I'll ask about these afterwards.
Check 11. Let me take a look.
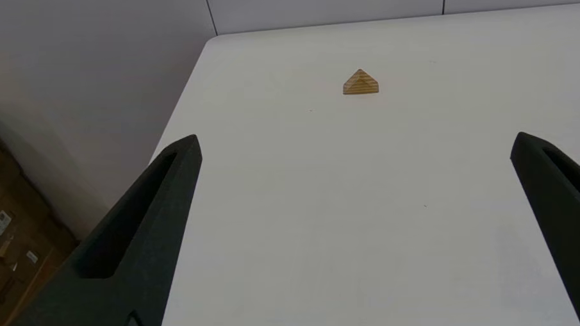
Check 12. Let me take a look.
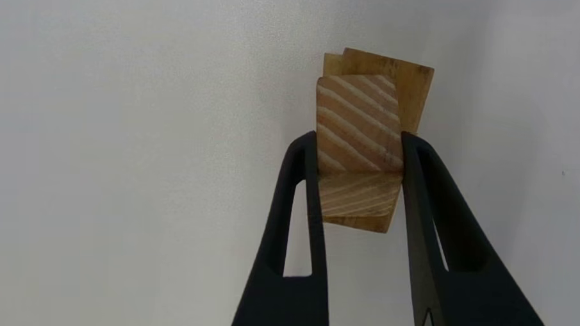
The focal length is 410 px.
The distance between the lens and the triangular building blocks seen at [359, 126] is 11.7 centimetres.
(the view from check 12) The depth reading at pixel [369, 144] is 11.6 centimetres.
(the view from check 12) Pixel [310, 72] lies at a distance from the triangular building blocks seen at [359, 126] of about 6.1 centimetres.
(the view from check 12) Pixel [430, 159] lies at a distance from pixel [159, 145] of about 12.1 centimetres.
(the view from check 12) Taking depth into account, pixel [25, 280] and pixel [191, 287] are 7.9 centimetres apart.
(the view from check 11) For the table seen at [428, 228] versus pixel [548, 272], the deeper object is the table seen at [428, 228].
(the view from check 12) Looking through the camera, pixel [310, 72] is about 17.1 centimetres away.
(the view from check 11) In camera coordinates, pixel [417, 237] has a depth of 37.1 centimetres.
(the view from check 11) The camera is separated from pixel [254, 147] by 50.1 centimetres.
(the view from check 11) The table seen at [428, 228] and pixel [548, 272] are 10.5 centimetres apart.
